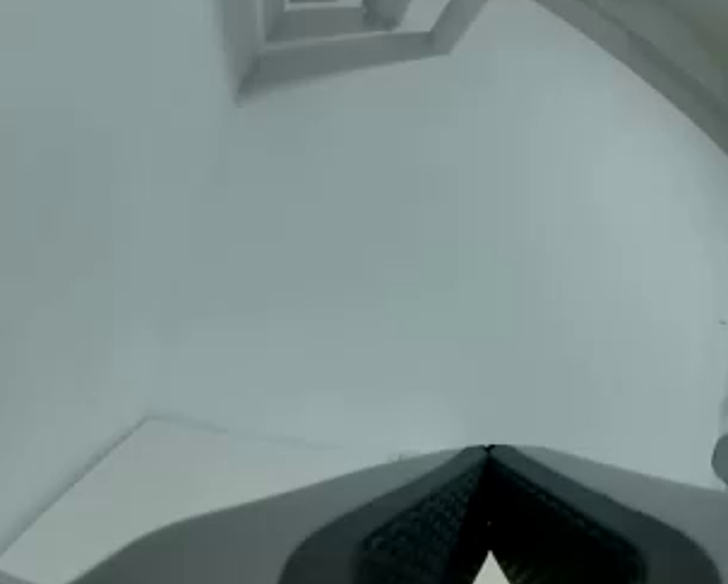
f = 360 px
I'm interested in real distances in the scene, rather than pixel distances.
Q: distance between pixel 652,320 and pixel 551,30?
Approximately 133.6 cm
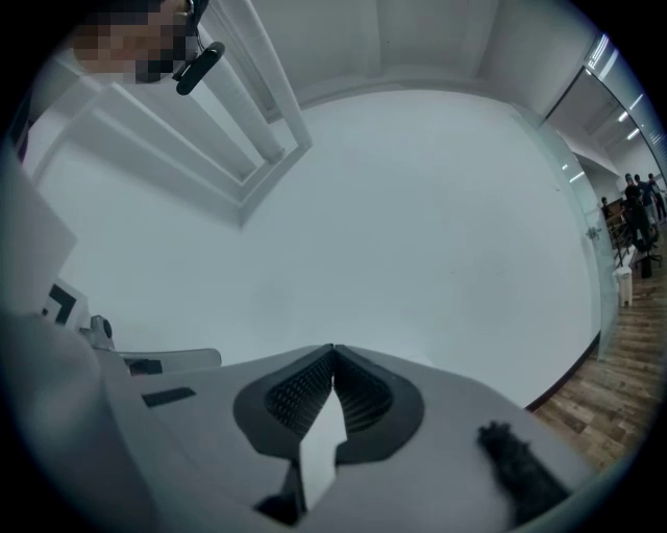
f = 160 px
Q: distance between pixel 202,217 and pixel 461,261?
Approximately 121.6 cm
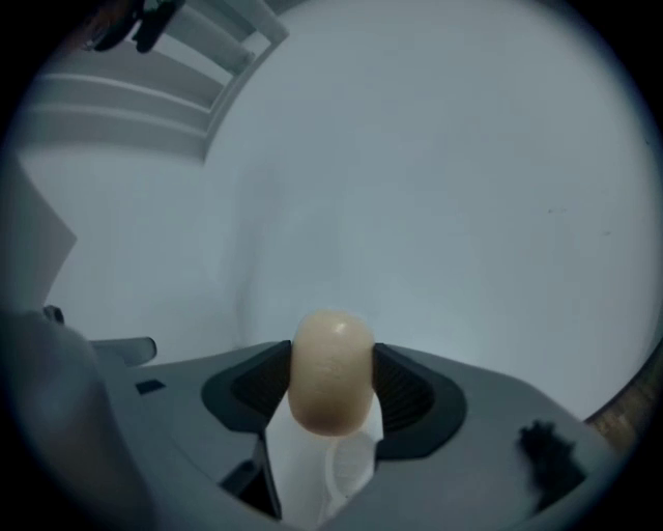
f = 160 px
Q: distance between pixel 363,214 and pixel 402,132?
Approximately 18.8 cm
